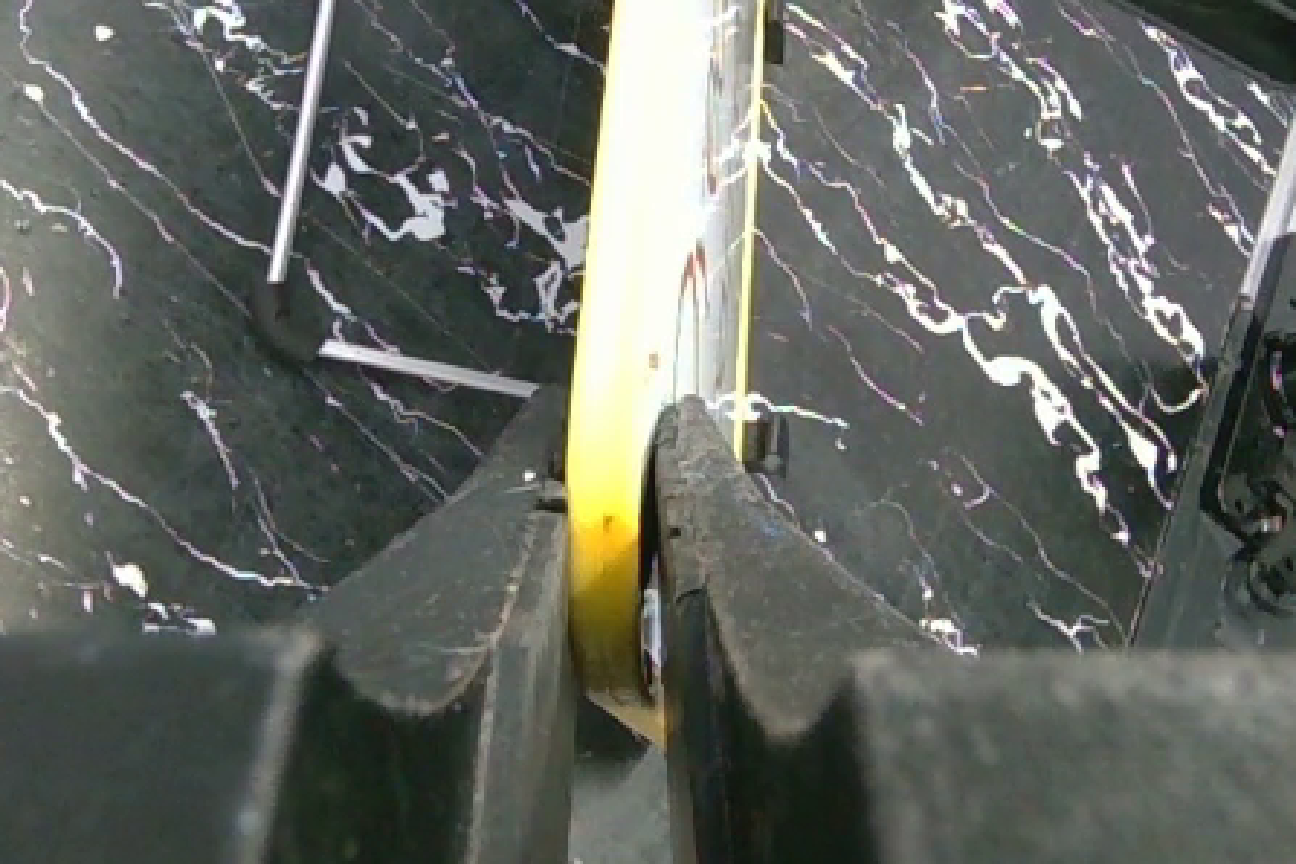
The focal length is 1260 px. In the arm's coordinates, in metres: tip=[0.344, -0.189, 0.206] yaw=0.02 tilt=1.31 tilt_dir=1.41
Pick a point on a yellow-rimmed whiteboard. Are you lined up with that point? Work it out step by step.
Yellow-rimmed whiteboard: pixel (676, 137)
Going straight down, the gripper lands at: (165, 596)
Error right in the picture ≈ -0.015 m (as if seen from straight overhead; perspective puts the point's pixel right of the landing spot)
Error up in the picture ≈ 0.018 m
Picture right, in the arm's axes = (cos(yaw), sin(yaw)) = (cos(0.02), sin(0.02)) = (1.000, 0.020)
Picture up, in the arm's axes = (-sin(yaw), cos(yaw)) = (-0.020, 1.000)
Move = error right * picture right + error up * picture up = -0.015 * (1.000, 0.020) + 0.018 * (-0.020, 1.000) = (-0.015, 0.018) m
Goal = tip + move = (0.344, -0.189) + (-0.015, 0.018) = (0.329, -0.171) m
Distance to move = sqrt((-0.015)^2 + 0.018^2) = 0.023 m
Lined up (within 0.02 m)? 0.023 >= 0.02, so no
